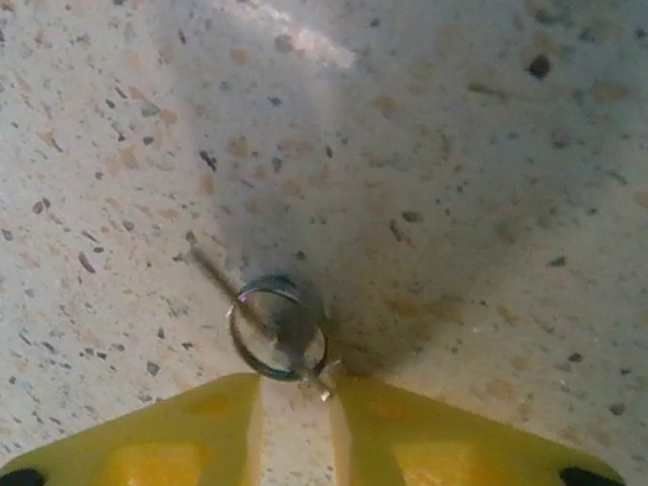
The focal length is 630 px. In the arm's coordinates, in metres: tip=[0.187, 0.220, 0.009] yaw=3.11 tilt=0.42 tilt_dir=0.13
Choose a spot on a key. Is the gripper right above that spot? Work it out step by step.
Key: pixel (282, 333)
Spot straight below the gripper: (301, 393)
Gap right in the image ≈ -0.003 m
Gap up in the image ≈ 0.011 m
Image right, in the arm's axes = (cos(yaw), sin(yaw)) = (cos(3.11), sin(3.11)) = (-1.000, 0.032)
Image up, in the arm's axes = (-sin(yaw), cos(yaw)) = (-0.032, -1.000)
Move = gap right × image right + gap up × image up = -0.003 × (-1.000, 0.032) + 0.011 × (-0.032, -1.000) = (0.003, -0.011) m
New position = tip + move = (0.187, 0.220) + (0.003, -0.011) = (0.190, 0.209) m
Length of the move = √(0.003² + (-0.011)²) = 0.011 m
Lined up (within 0.02 m)? 0.011 < 0.02, so yes
